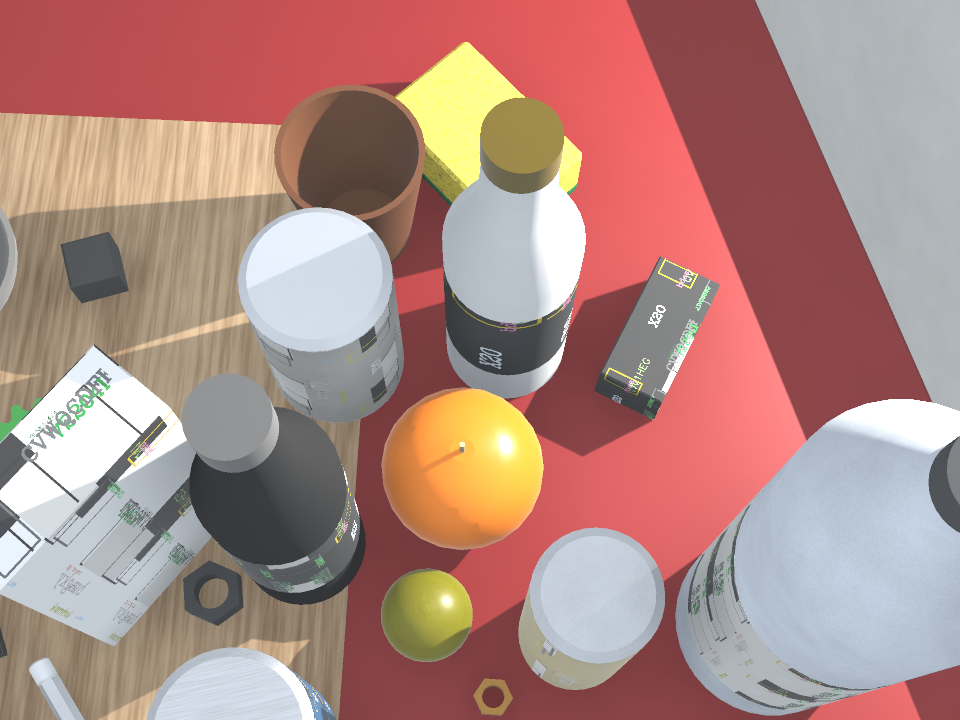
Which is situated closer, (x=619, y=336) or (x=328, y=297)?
(x=328, y=297)

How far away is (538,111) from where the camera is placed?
49.8 centimetres

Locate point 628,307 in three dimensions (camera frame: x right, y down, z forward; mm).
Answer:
(77, -27, 722)

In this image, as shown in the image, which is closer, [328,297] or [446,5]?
[328,297]

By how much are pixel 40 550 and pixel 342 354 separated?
15.3 centimetres

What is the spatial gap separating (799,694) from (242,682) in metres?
0.220

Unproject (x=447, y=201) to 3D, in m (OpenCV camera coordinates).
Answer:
(-0.017, -0.083, 0.735)

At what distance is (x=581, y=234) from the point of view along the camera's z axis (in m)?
0.578

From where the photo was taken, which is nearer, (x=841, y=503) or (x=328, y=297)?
(x=841, y=503)

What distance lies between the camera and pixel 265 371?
0.708 meters

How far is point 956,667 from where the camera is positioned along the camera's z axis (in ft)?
2.189

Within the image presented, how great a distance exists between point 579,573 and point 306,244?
7.17 inches

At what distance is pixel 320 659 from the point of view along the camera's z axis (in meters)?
0.665

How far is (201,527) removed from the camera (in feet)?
2.154

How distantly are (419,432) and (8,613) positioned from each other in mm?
221

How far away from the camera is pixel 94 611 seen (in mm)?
605

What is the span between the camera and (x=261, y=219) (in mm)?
734
